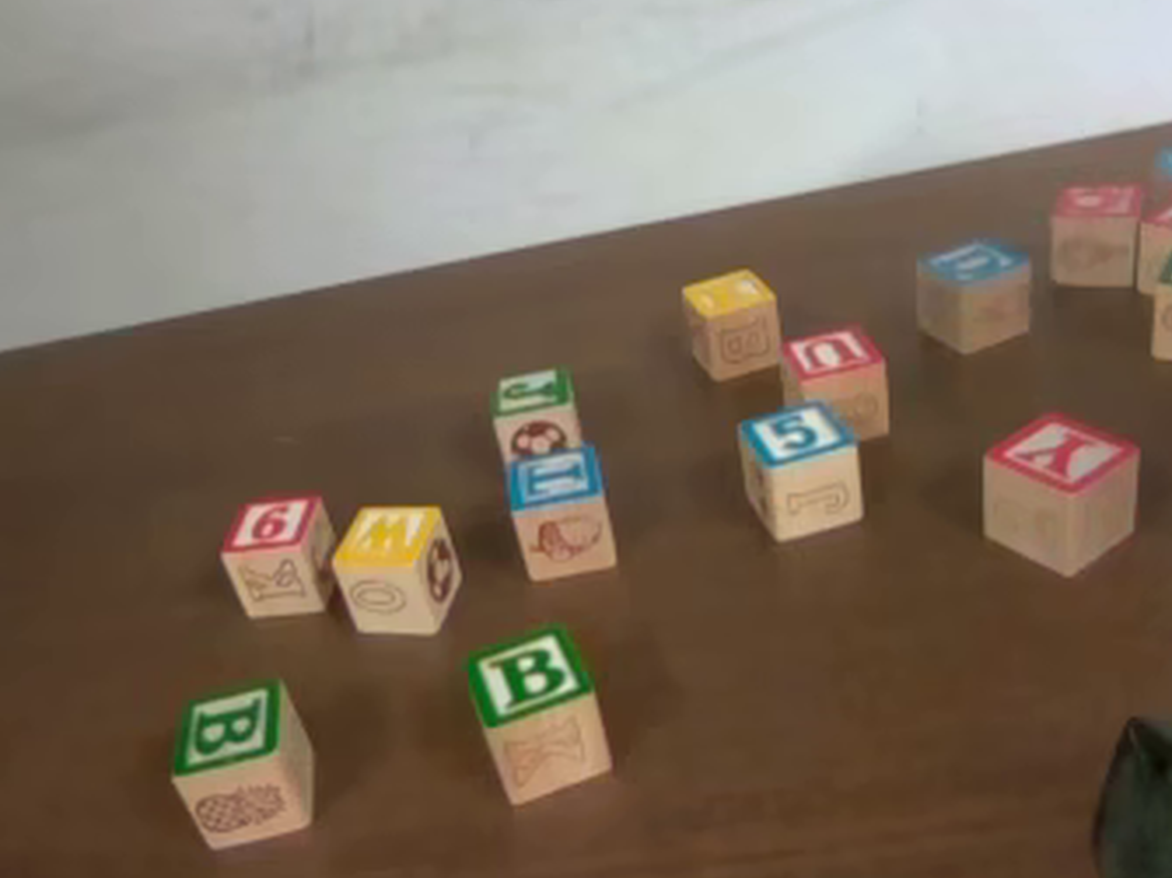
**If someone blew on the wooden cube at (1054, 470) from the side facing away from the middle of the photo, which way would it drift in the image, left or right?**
Left.

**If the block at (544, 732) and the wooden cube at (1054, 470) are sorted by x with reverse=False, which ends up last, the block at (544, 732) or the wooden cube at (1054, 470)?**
The wooden cube.

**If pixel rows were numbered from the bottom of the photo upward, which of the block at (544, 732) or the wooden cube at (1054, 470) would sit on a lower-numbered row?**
The block.

